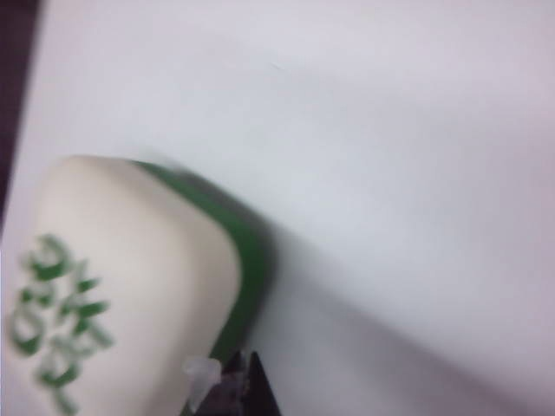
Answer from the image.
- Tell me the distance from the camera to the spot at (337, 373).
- ~0.149 m
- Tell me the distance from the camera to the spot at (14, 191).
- ~0.253 m
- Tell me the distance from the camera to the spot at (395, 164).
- ~0.136 m
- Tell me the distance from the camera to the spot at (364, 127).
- ~0.140 m
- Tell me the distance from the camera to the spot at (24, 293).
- ~0.147 m
